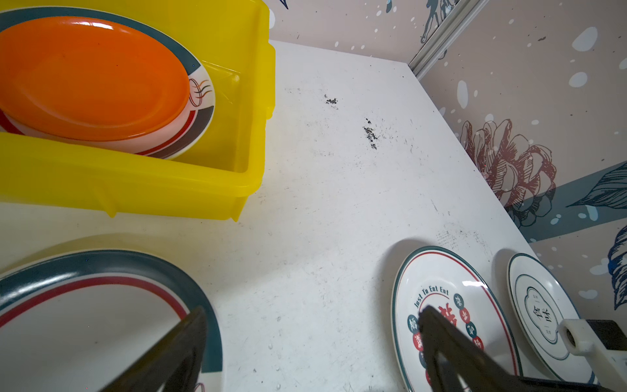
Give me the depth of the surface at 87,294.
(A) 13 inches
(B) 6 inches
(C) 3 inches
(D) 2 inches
(B) 6 inches

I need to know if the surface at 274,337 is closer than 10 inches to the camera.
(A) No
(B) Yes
(B) Yes

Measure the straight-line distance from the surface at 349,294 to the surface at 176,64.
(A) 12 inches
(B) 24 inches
(A) 12 inches

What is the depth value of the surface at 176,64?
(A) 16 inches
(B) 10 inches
(B) 10 inches

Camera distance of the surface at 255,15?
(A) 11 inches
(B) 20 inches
(A) 11 inches

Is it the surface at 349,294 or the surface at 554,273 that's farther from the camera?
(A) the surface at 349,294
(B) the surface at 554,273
(B) the surface at 554,273

